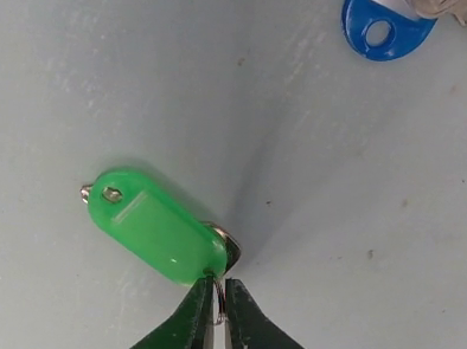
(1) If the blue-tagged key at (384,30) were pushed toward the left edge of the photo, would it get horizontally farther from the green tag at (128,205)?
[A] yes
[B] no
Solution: [B]
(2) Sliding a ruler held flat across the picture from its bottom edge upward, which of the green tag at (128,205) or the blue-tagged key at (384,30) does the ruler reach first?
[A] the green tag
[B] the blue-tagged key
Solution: [A]
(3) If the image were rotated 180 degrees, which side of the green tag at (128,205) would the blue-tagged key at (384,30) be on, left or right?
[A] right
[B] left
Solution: [B]
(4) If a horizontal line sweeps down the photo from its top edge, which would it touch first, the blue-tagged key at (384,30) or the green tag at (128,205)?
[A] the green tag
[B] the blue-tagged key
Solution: [B]
